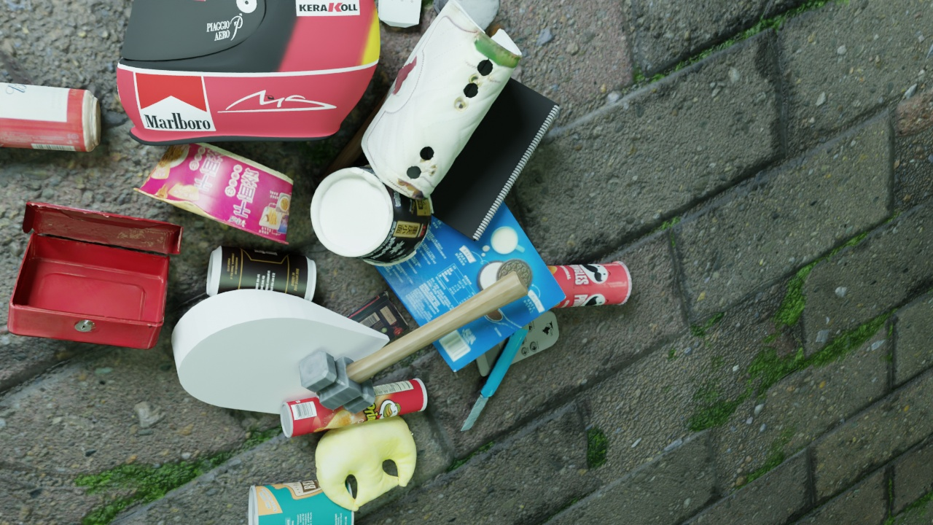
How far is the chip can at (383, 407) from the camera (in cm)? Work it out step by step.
Edges: (280, 421), (427, 391)
Actual size across the line of sight ≈ 22.4 cm
Size in pixels = √((427 − 280)² + (421 − 391)²) = 150 px
Focal length ≈ 670 px
Depth = focal length × actual size / size in pixels = 670 × 22.4 / 150 = 100.1 cm
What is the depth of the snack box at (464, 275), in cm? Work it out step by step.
Edges: (412, 316), (529, 238)
Actual size across the line of sight ≈ 19.9 cm
Size in pixels = √((529 − 412)² + (316 − 238)²) = 141 px
Depth = focal length × actual size / size in pixels = 670 × 19.9 / 141 = 94.6 cm
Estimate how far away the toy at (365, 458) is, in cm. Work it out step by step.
Edges: (315, 463), (416, 463)
Actual size across the line of sight ≈ 15.7 cm
Size in pixels = 416 − 315 = 101 px
Depth = focal length × actual size / size in pixels = 670 × 15.7 / 101 = 104.1 cm
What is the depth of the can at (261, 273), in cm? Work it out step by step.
Edges: (208, 270), (316, 275)
Actual size across the line of sight ≈ 14.2 cm
Size in pixels = √((316 − 208)² + (275 − 270)²) = 108 px
Depth = focal length × actual size / size in pixels = 670 × 14.2 / 108 = 88.1 cm
